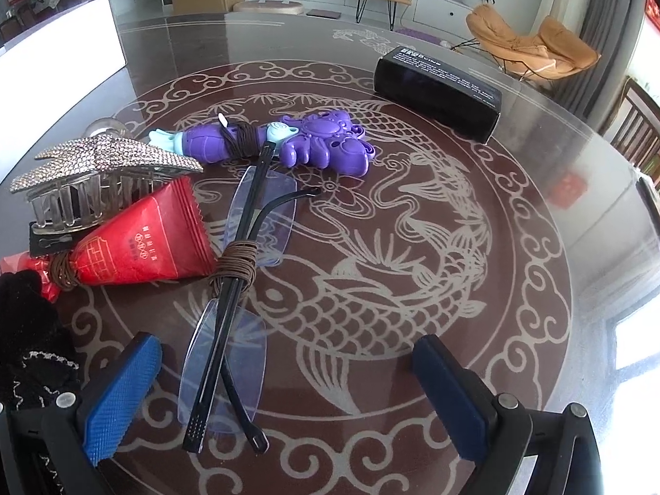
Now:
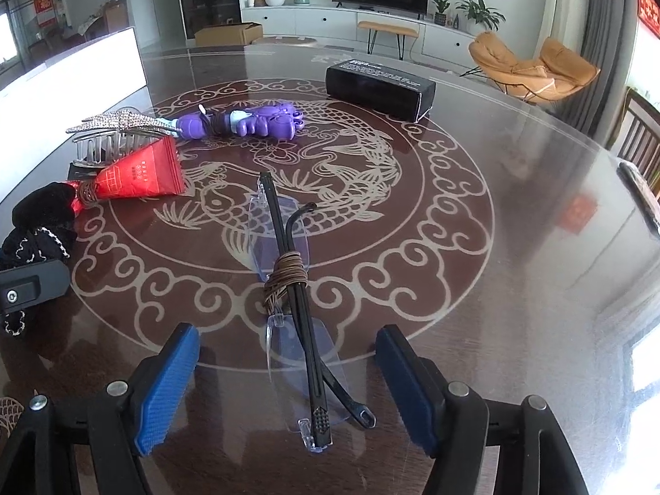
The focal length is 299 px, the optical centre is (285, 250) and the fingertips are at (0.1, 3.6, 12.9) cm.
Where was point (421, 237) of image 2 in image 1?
[520, 331]
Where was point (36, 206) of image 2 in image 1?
[5, 321]
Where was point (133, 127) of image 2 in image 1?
[119, 167]
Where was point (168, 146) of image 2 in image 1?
[181, 196]
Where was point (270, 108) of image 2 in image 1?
[322, 122]
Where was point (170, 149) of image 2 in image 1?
[186, 200]
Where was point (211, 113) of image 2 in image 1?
[236, 125]
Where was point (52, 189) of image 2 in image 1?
[15, 287]
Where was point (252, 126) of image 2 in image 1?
[304, 154]
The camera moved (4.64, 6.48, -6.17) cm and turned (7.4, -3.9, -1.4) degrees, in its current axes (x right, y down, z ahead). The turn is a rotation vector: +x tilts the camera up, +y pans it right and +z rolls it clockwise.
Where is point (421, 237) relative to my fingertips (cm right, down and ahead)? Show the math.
Same point in image 1: (520, 331)
Lens distortion: too large to triangulate
Depth: about 15.9 cm
Right of the camera: about 7.8 cm
Down from the camera: about -0.8 cm
Offset = (right, down, depth) - fingertips = (7.8, -0.8, 15.9) - (0.1, 3.6, 12.9) = (7.7, -4.4, 3.0) cm
Between the fingers? no
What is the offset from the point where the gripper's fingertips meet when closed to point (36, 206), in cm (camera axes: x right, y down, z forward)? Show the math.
Same point in image 1: (5, 321)
Lens distortion: too large to triangulate
Depth: about 13.5 cm
Right of the camera: about -15.4 cm
Down from the camera: about -2.8 cm
Offset = (right, down, depth) - fingertips = (-15.4, -2.8, 13.5) - (0.1, 3.6, 12.9) = (-15.5, -6.4, 0.6) cm
Between the fingers? no
